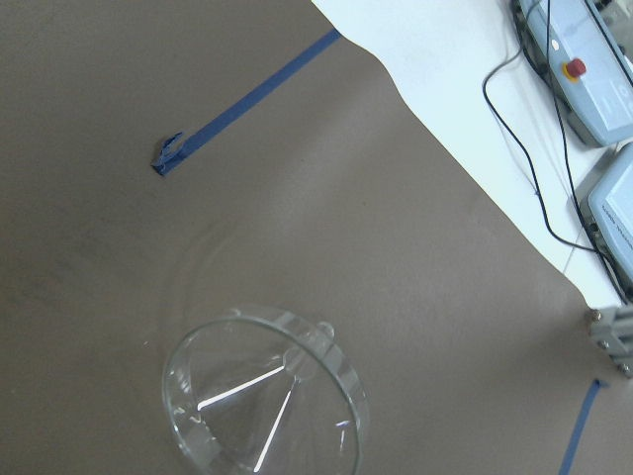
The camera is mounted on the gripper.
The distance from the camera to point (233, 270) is 0.309 m.
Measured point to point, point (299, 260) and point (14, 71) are 0.218 m apart.
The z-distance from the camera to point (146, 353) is 0.270 m.
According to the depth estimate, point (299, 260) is 0.333 m from the camera.
